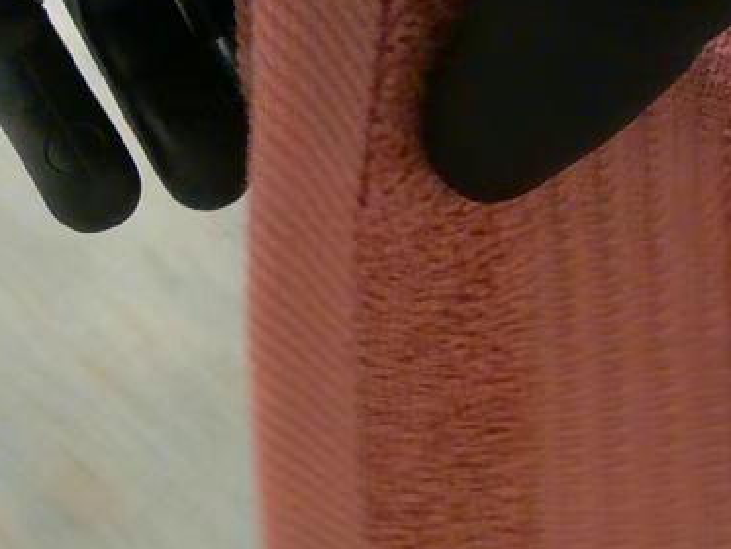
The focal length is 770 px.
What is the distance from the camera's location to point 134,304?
19.10 inches

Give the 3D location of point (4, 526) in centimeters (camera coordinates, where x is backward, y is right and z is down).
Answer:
(-43.8, -20.9, 14.6)

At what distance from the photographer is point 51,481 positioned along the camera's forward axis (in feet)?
1.473

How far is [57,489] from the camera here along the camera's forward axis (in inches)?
17.64

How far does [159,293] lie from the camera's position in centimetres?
49.0

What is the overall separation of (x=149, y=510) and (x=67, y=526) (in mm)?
48

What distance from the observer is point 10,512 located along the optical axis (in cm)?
44.1

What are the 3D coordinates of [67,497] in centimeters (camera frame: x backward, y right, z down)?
(-44.8, -17.5, 13.1)

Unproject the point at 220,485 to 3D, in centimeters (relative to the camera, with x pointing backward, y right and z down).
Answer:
(-46.3, -8.7, 12.5)

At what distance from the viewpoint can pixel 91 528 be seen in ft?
1.460

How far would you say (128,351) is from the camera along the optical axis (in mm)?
477

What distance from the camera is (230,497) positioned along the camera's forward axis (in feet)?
1.514

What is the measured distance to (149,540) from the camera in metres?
0.448
